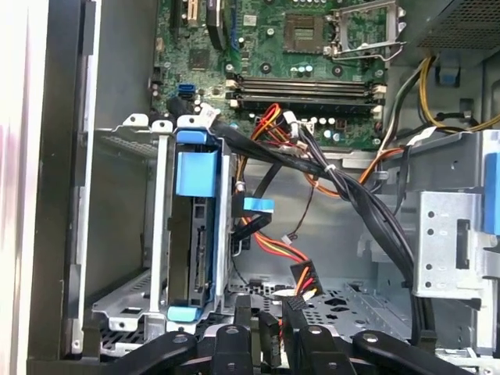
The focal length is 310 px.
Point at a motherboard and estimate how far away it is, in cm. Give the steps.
Pixel: (240, 56)
Edge pixels: (154, 59), (384, 76)
Apparent size = √((384 − 154)² + (76 − 59)²) = 231 px
Physical size ≈ 24.3 cm
Distance from the camera = focal length × physical size / apparent size = 310 × 24.3 / 231 = 32.6 cm
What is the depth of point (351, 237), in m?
0.337
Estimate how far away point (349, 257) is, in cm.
33.6
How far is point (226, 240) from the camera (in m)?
0.206
